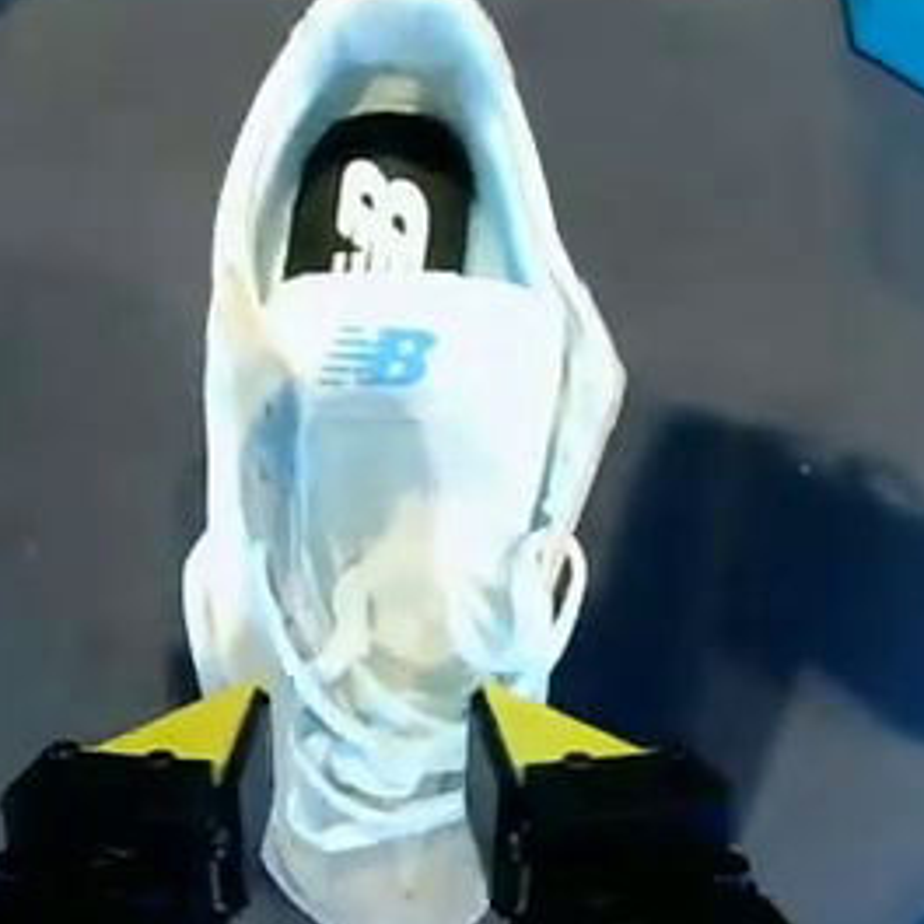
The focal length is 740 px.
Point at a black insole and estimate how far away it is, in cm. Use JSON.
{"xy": [386, 187], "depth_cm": 18.6}
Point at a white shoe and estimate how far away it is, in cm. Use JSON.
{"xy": [411, 362], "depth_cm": 14.6}
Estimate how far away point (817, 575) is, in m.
0.269
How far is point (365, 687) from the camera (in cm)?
14.2
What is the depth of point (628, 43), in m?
0.289
